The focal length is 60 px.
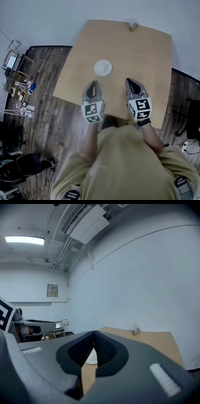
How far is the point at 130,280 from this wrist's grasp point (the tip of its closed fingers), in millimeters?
840

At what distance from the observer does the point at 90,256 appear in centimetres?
126.1

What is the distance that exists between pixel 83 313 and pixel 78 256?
185.6cm

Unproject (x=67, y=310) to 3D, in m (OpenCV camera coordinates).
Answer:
(-1.348, 0.290, 2.233)

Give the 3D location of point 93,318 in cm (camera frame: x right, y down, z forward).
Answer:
(-13.7, 32.4, 124.4)

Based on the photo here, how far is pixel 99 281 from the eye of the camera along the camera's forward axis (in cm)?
109.8

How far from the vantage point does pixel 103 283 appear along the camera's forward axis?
3.406 ft

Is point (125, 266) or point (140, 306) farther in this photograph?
point (125, 266)

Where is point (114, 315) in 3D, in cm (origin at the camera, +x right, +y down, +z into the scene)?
(22.6, 18.2, 91.8)

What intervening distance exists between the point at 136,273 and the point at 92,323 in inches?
47.76

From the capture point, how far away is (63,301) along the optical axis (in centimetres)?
209.4

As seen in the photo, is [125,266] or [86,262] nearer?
[125,266]

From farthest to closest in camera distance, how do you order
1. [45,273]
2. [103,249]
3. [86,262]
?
[45,273]
[86,262]
[103,249]

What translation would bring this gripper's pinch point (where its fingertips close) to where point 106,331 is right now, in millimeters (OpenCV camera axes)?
(112, 348, 708)

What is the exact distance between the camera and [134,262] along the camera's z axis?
66.0cm

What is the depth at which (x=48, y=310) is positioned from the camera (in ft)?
5.589

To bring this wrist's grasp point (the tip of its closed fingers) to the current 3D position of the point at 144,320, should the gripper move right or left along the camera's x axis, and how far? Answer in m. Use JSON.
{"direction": "right", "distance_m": 0.565}

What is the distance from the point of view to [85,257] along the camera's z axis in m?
1.374

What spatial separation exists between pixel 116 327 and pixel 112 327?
0.074 metres

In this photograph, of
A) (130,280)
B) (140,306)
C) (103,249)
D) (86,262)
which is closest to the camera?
(140,306)

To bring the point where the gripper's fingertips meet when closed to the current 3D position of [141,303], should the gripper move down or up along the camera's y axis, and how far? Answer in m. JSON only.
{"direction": "up", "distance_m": 0.056}

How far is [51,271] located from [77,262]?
3.709ft

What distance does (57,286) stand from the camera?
1923mm

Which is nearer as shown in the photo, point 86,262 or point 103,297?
point 103,297

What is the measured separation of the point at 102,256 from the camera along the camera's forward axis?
100.8 cm

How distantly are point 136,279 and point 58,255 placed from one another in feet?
7.951

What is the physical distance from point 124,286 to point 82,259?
5.215ft
